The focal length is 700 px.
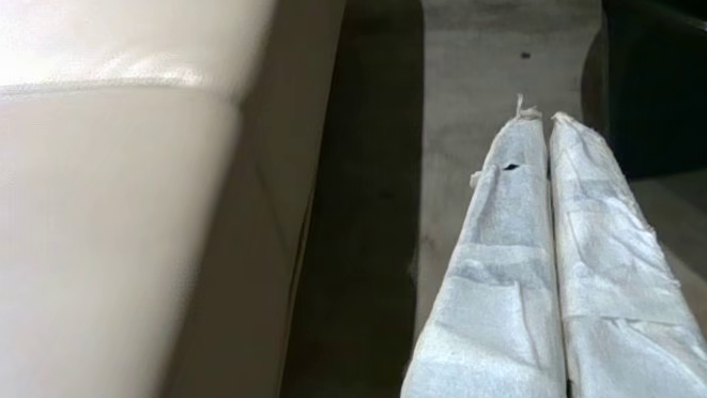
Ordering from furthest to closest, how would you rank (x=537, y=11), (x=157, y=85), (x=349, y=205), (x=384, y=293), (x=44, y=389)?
(x=537, y=11)
(x=349, y=205)
(x=384, y=293)
(x=157, y=85)
(x=44, y=389)

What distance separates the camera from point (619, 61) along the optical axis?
0.837 meters

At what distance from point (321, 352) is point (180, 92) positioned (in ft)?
1.398

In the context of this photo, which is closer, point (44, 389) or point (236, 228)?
point (44, 389)

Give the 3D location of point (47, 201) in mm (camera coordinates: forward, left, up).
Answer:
(482, 191, -1)

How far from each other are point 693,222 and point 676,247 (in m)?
0.062

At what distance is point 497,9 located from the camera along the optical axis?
137.1 centimetres

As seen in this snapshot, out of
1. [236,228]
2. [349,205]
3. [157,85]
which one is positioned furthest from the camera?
[349,205]

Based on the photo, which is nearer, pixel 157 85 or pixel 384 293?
pixel 157 85

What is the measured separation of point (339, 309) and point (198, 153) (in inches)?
17.85

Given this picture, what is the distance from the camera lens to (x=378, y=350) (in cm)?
87.1

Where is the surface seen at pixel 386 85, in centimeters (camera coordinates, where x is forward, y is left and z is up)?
(123.8, -6.1, 20.3)

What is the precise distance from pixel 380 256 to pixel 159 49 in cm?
46.4

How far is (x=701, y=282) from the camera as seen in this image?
33.80 inches

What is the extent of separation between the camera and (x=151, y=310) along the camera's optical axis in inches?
16.29

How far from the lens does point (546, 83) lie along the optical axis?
1.192m

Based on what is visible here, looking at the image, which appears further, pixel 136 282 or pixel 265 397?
pixel 265 397

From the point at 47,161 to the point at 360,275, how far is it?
509 mm

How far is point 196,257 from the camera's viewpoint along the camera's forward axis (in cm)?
45.1

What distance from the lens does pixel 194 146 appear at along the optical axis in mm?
522

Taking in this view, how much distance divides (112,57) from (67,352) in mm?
294

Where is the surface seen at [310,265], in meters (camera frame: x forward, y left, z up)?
(0.977, 0.055, -0.092)

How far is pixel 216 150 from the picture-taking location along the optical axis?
524 mm
